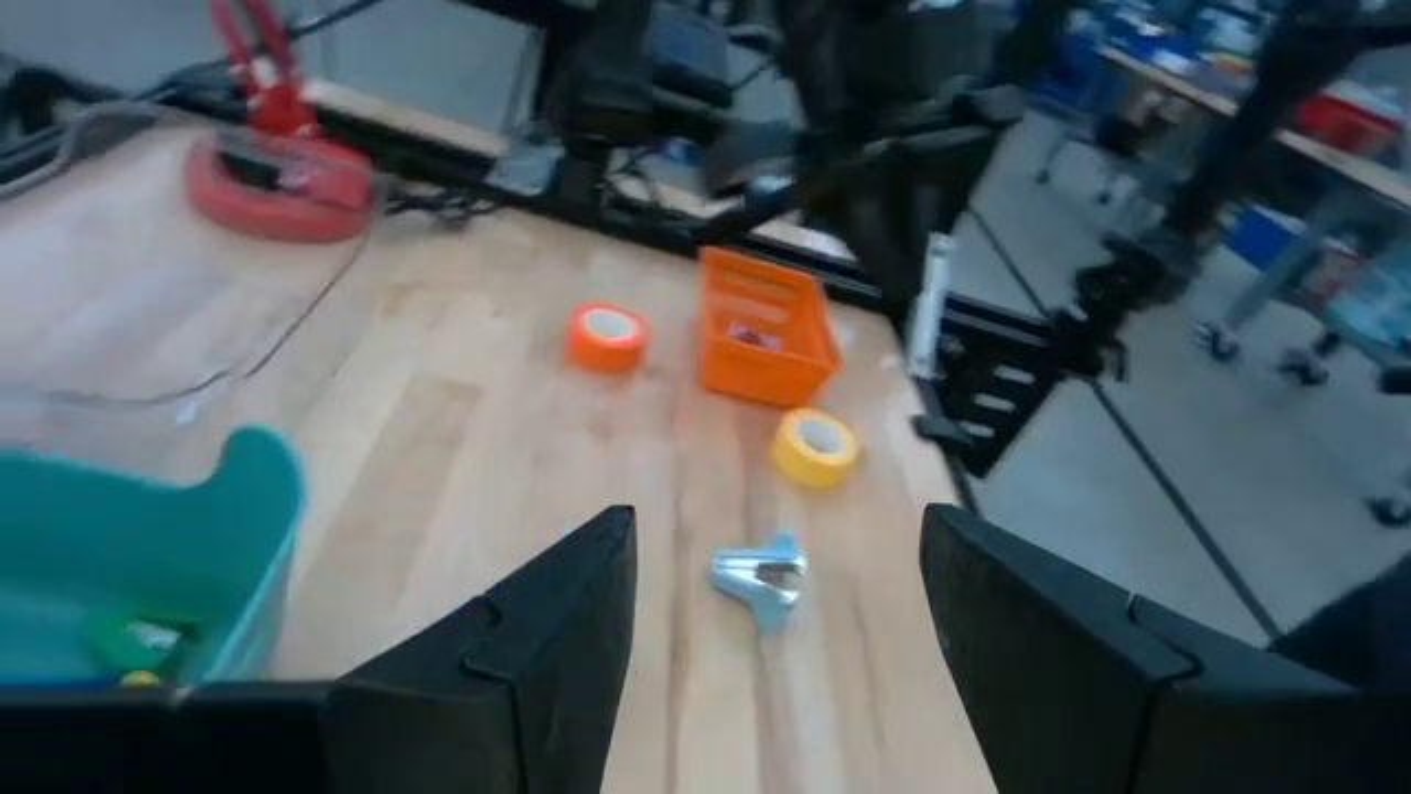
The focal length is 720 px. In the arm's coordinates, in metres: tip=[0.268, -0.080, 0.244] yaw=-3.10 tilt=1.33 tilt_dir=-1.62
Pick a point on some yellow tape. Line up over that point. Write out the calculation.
Yellow tape: at (814, 448)
Where the gripper would land: below the picture
Offset right in the picture ~ 0.142 m
Offset up in the picture ~ 0.326 m
Picture right, in the arm's axes = (cos(yaw), sin(yaw)) = (cos(-3.10), sin(-3.10)) = (-0.999, -0.042)
Picture up, in the arm's axes = (-sin(yaw), cos(yaw)) = (0.042, -0.999)
Move = offset right * picture right + offset up * picture up = 0.142 * (-0.999, -0.042) + 0.326 * (0.042, -0.999) = (-0.128, -0.332) m
Goal = tip + move = (0.268, -0.080) + (-0.128, -0.332) = (0.140, -0.412) m
Length of the move = sqrt((-0.128)**2 + (-0.332)**2) = 0.356 m
Lined up before the move (within 0.02 m)? 0.356 >= 0.02, so no
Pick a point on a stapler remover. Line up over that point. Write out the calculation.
Stapler remover: at (761, 576)
Where the gripper would land: below the picture
Offset right in the picture ~ 0.098 m
Offset up in the picture ~ 0.204 m
Picture right, in the arm's axes = (cos(yaw), sin(yaw)) = (cos(-3.10), sin(-3.10)) = (-0.999, -0.042)
Picture up, in the arm's axes = (-sin(yaw), cos(yaw)) = (0.042, -0.999)
Move = offset right * picture right + offset up * picture up = 0.098 * (-0.999, -0.042) + 0.204 * (0.042, -0.999) = (-0.089, -0.208) m
Goal = tip + move = (0.268, -0.080) + (-0.089, -0.208) = (0.179, -0.288) m
Length of the move = sqrt((-0.089)**2 + (-0.208)**2) = 0.226 m
Lined up before the move (within 0.02 m)? 0.226 >= 0.02, so no
